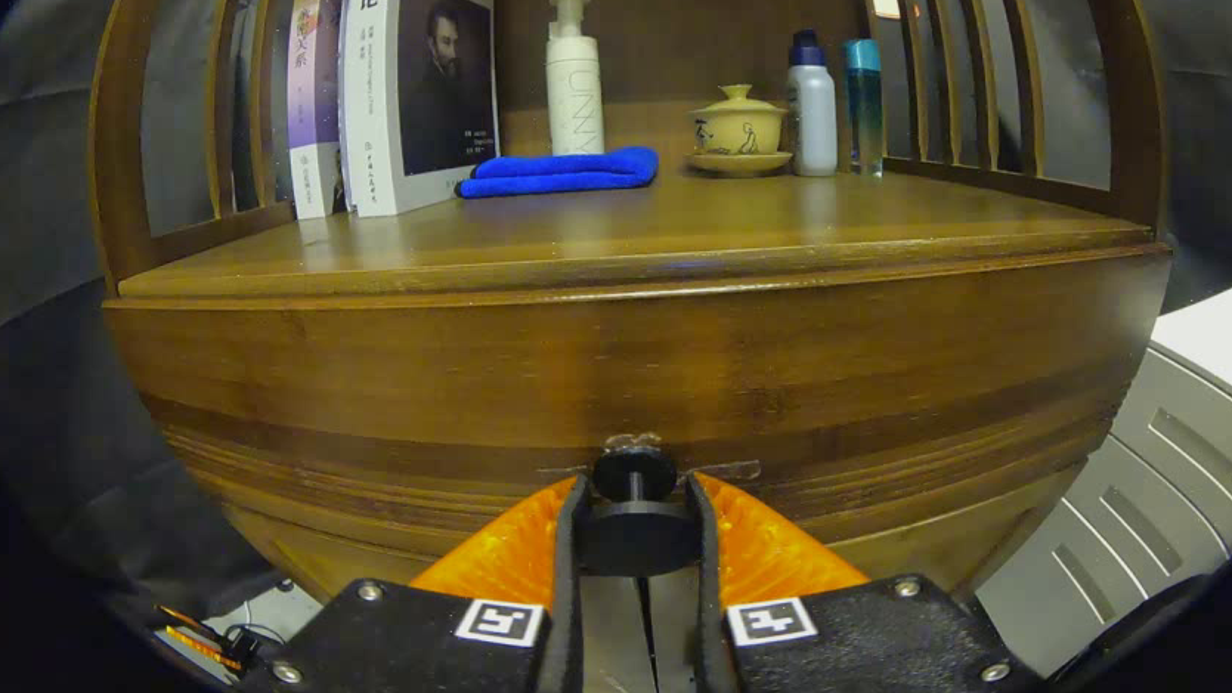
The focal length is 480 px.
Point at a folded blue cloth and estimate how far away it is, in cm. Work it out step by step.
Pixel: (562, 172)
Endpoints: (463, 180), (658, 166)
Span in pixels = sqrt((658 - 463)**2 + (180 - 166)**2) = 196 px
Real span ~ 13.9 cm
Distance = focal length * real span / span in pixels = 480 * 13.9 / 196 = 34.0 cm
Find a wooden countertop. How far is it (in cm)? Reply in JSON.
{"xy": [637, 238], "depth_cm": 16.3}
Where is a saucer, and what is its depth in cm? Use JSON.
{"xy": [740, 164], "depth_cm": 35.0}
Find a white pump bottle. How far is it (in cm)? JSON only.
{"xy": [573, 73], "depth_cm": 34.3}
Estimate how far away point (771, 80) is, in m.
0.446
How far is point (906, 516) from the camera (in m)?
0.161
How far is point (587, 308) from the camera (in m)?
0.136
